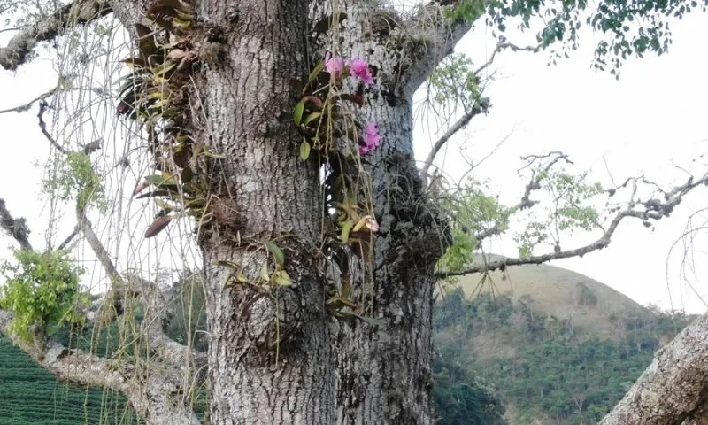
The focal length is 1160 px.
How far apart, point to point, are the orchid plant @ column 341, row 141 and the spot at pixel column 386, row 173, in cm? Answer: About 104.9 cm
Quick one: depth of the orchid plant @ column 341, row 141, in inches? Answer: About 182.4 in
